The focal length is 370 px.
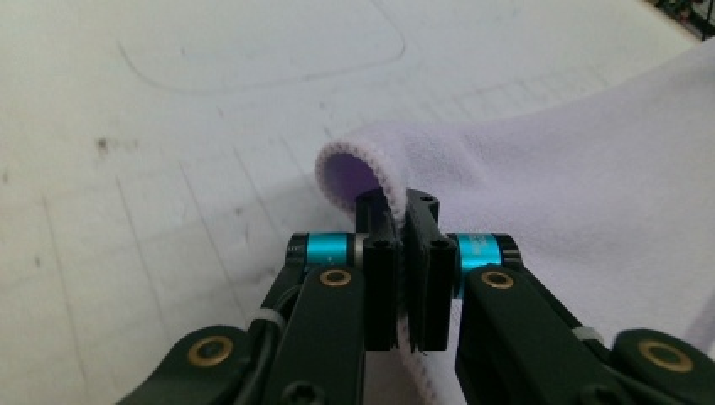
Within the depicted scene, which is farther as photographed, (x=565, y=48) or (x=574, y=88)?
(x=565, y=48)

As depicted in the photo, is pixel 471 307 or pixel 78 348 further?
pixel 78 348

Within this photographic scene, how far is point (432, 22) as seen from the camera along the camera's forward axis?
0.770 feet

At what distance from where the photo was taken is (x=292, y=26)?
192 mm

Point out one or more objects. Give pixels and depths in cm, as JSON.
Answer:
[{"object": "towel", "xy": [538, 169], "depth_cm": 17.8}]

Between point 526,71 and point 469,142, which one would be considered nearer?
point 469,142

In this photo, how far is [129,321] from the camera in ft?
0.32

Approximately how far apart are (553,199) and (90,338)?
182mm

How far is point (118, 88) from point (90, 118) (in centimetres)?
1.8

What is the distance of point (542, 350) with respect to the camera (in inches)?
2.11

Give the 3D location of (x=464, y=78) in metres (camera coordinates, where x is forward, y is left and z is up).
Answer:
(0.209, -0.061, 0.071)

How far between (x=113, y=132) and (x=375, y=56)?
129mm

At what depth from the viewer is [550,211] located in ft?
0.54

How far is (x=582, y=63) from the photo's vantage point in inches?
10.35

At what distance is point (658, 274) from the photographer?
0.540ft

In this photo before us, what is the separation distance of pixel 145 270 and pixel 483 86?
0.19 m

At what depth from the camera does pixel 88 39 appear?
0.491 ft

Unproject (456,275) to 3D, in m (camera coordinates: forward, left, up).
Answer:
(0.080, -0.022, -0.016)
